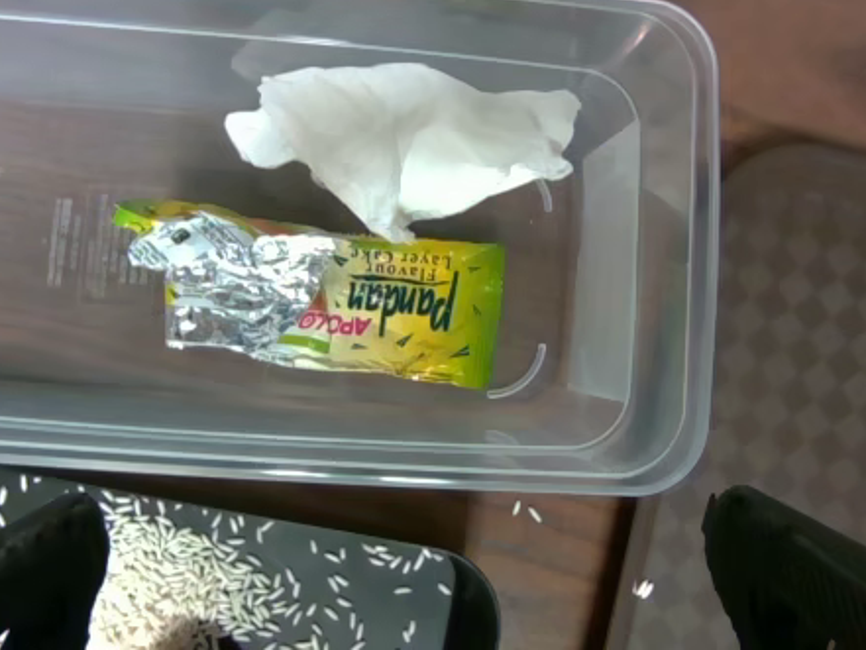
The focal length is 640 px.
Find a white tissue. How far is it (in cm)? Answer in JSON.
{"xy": [417, 146], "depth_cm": 20.7}
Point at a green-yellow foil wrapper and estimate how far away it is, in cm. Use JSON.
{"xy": [399, 319], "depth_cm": 24.1}
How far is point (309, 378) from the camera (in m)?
0.256
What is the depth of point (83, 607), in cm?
8.9
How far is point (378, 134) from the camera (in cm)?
20.5
